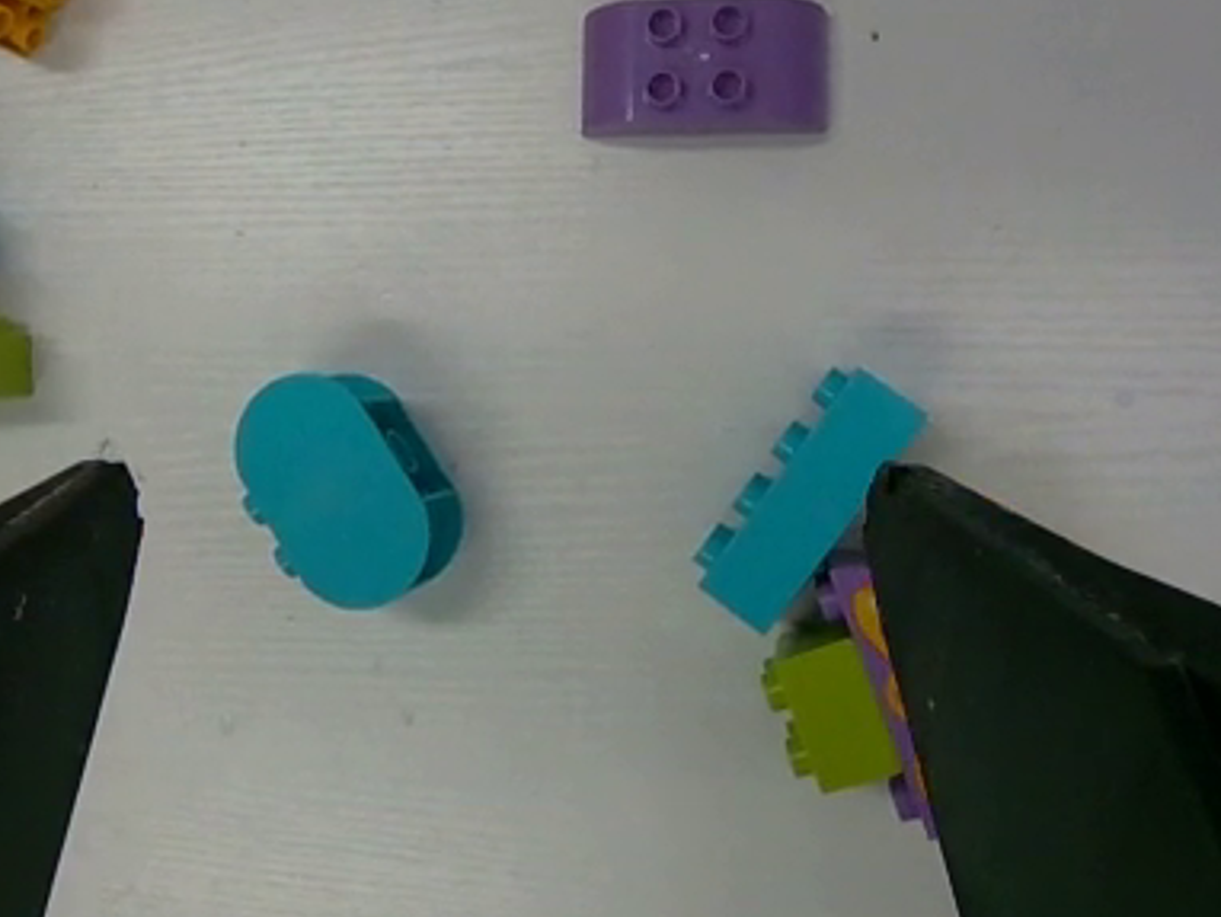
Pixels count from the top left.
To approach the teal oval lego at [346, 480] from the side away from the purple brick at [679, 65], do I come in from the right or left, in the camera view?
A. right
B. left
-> B
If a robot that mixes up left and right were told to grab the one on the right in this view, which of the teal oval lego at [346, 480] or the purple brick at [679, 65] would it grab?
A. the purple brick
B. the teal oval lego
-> B
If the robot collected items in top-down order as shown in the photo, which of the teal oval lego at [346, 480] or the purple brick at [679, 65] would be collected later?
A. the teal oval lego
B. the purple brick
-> A
